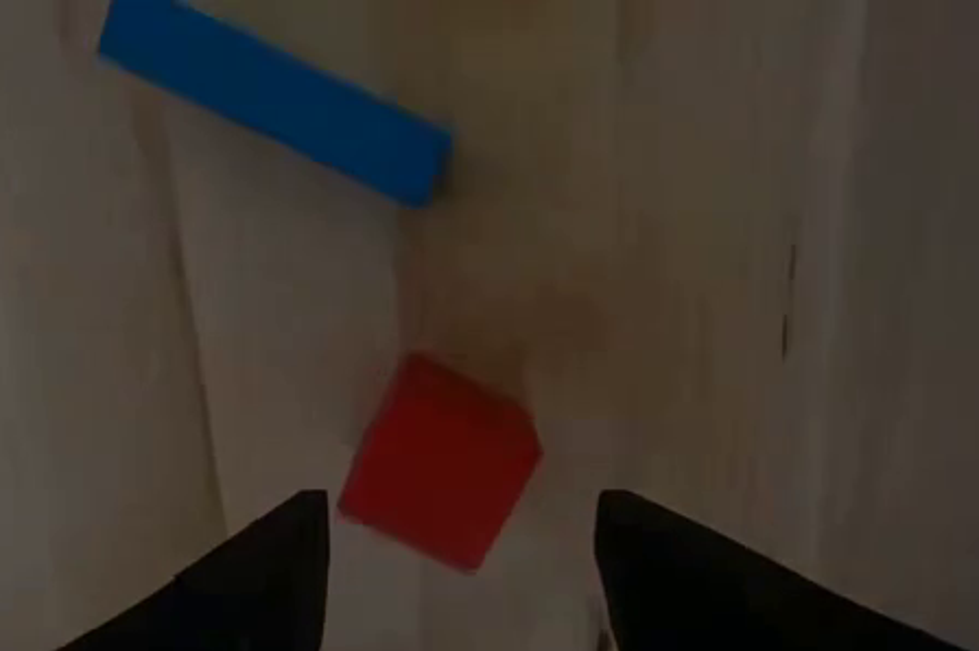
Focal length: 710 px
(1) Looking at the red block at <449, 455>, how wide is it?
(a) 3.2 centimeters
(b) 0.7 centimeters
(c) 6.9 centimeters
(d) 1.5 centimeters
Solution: (a) 3.2 centimeters
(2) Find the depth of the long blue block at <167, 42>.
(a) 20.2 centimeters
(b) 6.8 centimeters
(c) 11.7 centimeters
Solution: (c) 11.7 centimeters
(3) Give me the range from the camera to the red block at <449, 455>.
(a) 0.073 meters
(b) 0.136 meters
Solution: (b) 0.136 meters
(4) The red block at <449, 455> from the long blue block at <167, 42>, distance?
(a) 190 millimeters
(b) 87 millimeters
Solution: (b) 87 millimeters
